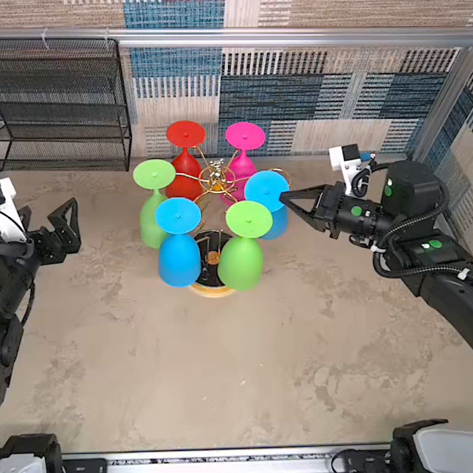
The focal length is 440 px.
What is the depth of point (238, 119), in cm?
117.9
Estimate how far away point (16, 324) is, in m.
0.541
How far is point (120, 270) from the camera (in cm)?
101.3
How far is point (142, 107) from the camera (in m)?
1.140
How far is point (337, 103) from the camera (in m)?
1.143
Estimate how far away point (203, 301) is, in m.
0.973
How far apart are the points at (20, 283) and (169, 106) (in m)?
0.679
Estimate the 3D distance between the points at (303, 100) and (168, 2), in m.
0.423
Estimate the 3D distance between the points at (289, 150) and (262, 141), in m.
0.453
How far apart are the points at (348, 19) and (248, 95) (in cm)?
27.7
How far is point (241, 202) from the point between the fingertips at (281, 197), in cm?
6.8
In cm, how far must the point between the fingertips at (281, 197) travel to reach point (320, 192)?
6.9
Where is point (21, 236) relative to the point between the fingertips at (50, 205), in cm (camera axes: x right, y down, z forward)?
-1.1, 4.3, -9.2
